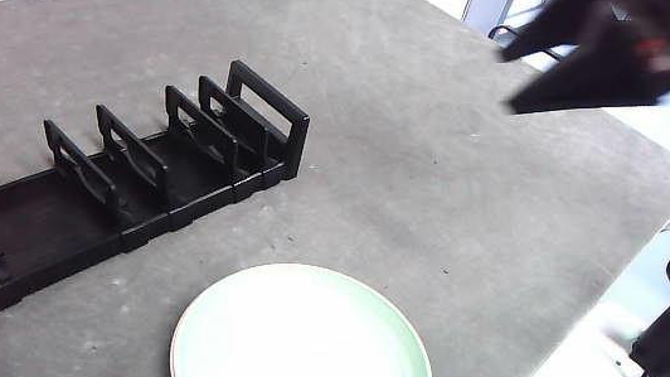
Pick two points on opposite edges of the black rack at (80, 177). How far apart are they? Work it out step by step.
Actual span ~ 12.3 cm
Edges: (56, 125), (115, 254)
Span in pixels = sqrt((115 - 56)**2 + (254 - 125)**2) = 142 px
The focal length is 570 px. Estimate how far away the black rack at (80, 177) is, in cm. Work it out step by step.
Distance = focal length * actual span / span in pixels = 570 * 12.3 / 142 = 49.4 cm
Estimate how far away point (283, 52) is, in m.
0.833
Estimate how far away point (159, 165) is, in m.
0.513
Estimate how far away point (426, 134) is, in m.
0.774
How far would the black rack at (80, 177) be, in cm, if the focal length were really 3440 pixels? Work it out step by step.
Distance = focal length * actual span / span in pixels = 3440 * 12.3 / 142 = 298.0 cm
